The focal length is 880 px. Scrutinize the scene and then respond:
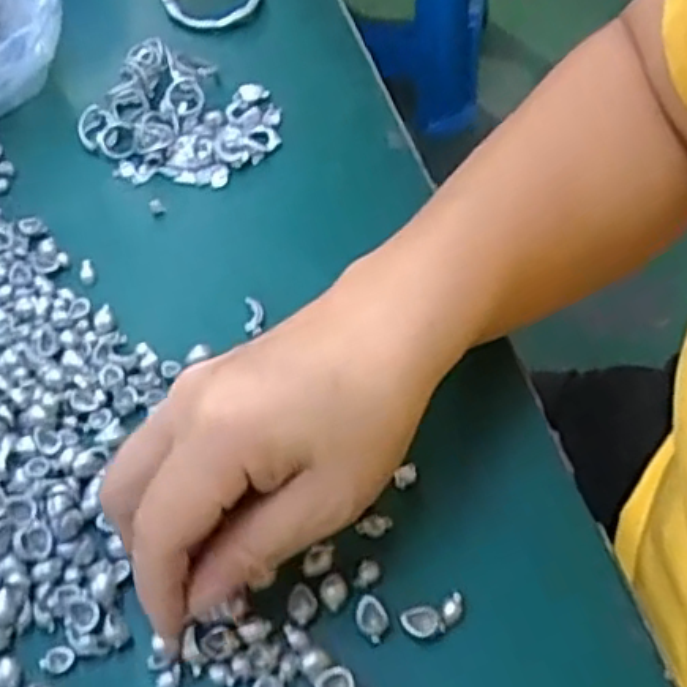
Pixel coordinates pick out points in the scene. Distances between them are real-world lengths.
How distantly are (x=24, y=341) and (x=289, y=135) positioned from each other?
0.173m

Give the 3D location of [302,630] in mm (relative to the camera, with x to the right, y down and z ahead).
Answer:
(-15, 97, 312)

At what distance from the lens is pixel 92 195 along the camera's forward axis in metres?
0.432

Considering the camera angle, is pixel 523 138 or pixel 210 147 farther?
pixel 210 147

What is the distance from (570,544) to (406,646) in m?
0.072

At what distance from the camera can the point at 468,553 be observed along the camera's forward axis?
333 millimetres

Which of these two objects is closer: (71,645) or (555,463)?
(71,645)

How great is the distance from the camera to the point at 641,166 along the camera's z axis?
1.139 feet

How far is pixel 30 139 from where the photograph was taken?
45.7 centimetres

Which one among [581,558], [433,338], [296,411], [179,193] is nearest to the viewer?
[296,411]

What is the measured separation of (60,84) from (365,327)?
0.283m

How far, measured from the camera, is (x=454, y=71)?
1331 millimetres

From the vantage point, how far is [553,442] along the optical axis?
36.1cm

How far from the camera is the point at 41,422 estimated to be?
348 mm

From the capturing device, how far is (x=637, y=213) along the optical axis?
0.349 m

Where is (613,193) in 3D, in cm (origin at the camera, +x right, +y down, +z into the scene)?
(10.1, -5.7, 34.2)

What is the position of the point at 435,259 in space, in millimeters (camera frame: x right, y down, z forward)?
(31, -29, 304)

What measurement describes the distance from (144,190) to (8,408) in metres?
0.135

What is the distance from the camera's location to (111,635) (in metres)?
0.308

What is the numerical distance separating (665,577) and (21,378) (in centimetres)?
25.9

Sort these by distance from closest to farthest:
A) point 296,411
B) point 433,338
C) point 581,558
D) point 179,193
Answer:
point 296,411 → point 433,338 → point 581,558 → point 179,193

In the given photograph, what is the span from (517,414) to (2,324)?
0.722 feet

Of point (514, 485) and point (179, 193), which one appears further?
point (179, 193)
